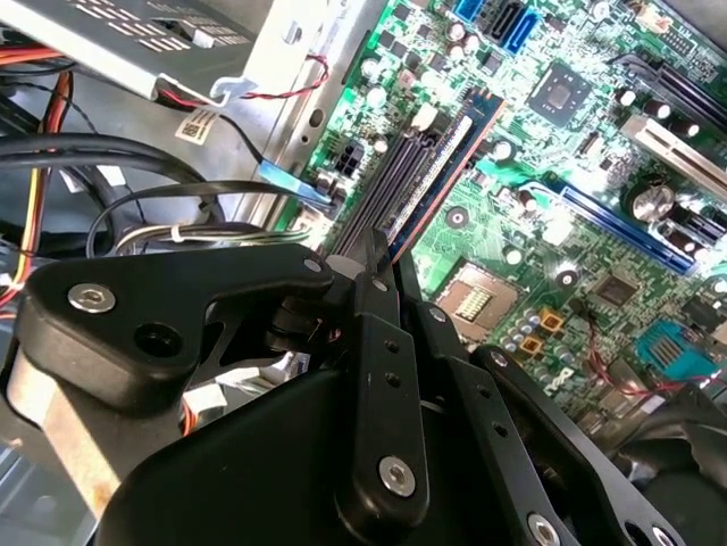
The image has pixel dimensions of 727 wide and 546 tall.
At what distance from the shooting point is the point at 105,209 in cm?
18.7

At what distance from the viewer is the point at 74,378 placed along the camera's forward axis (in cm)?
6.4

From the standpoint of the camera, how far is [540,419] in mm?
100

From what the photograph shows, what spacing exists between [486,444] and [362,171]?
165 mm

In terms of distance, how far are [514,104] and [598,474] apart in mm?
170

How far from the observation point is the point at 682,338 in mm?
255

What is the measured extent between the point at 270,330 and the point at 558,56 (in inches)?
7.06

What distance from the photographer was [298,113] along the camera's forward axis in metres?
0.218

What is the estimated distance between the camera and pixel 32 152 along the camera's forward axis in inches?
6.18

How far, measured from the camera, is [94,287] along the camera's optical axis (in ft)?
0.228

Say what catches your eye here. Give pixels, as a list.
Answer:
- ram [449,171]

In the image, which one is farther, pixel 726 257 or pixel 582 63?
pixel 726 257

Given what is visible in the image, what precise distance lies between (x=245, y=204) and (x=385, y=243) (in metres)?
0.116

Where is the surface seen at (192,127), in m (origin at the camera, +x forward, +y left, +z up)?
(0.202, 0.077, 0.065)

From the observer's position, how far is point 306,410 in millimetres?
76

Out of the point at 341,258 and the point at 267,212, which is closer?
the point at 341,258

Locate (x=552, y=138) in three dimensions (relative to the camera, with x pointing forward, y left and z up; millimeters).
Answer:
(215, -92, 64)

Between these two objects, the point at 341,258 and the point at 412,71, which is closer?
the point at 341,258
